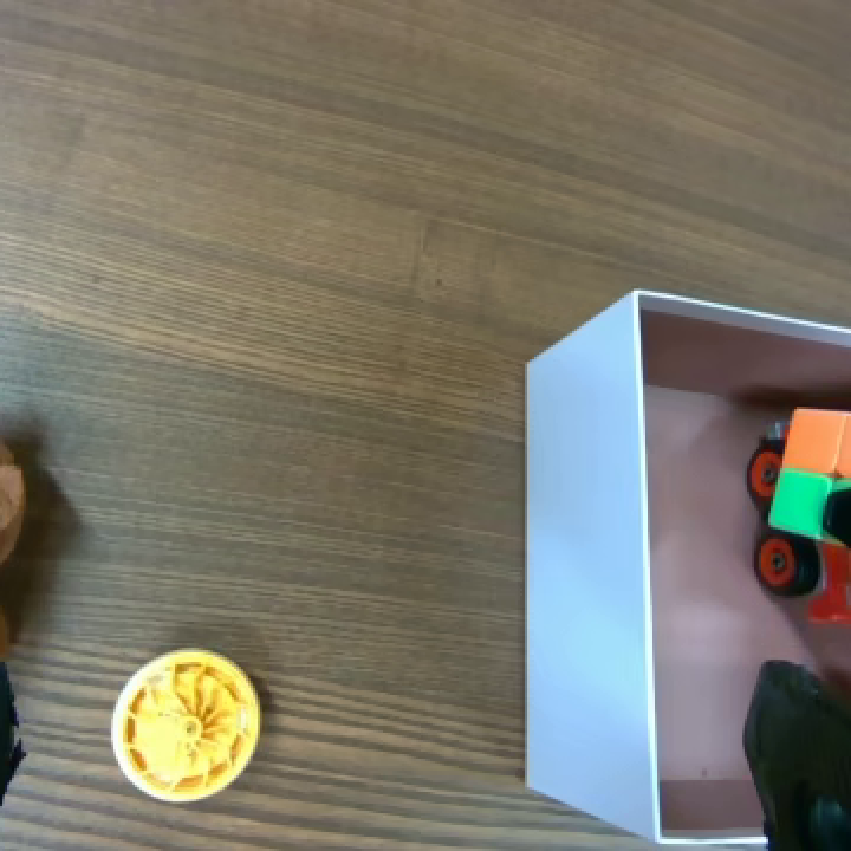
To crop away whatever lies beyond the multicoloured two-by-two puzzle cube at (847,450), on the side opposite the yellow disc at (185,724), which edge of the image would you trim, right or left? right
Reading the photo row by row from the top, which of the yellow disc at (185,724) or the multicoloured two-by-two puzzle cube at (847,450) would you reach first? the multicoloured two-by-two puzzle cube
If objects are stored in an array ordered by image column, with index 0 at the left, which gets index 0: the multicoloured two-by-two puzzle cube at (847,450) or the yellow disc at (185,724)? the yellow disc
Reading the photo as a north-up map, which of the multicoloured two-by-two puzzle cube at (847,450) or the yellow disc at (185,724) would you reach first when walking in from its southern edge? the yellow disc
